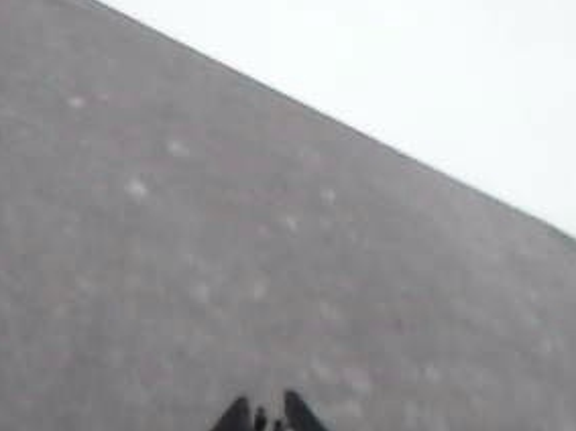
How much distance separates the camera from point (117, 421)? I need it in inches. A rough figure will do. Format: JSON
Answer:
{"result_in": 13}
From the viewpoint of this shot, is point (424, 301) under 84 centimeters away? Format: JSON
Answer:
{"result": true}
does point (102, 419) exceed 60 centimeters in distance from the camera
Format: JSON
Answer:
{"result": false}
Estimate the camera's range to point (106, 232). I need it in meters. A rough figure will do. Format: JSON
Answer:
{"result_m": 0.44}
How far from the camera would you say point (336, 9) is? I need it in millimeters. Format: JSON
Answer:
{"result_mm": 713}
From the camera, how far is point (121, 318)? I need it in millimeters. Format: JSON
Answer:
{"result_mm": 387}
